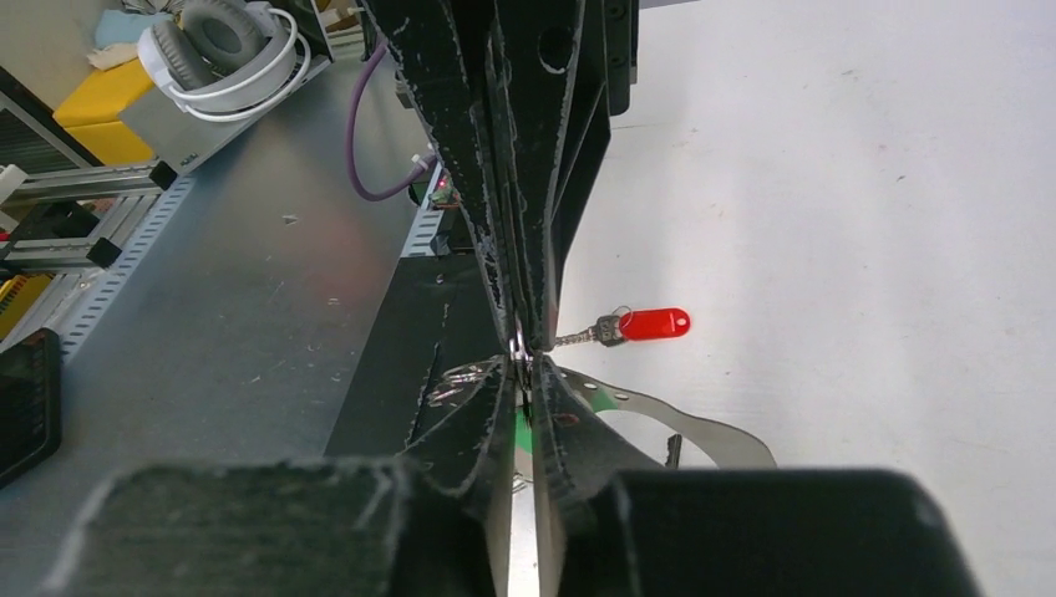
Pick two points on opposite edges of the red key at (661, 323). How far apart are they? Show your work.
Physical span: about 4.9 cm
Endpoints: (619, 327), (690, 321)
Span in the image = sqrt((690 - 619)^2 + (327 - 321)^2) = 71 px
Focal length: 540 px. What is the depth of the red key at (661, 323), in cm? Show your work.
Distance = focal length * physical span / span in the image = 540 * 4.9 / 71 = 37.3 cm
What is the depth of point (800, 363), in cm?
33.4
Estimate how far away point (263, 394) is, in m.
0.43
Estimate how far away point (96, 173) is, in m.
0.69
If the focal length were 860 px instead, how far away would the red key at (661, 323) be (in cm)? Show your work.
Distance = focal length * physical span / span in the image = 860 * 4.9 / 71 = 59.4 cm
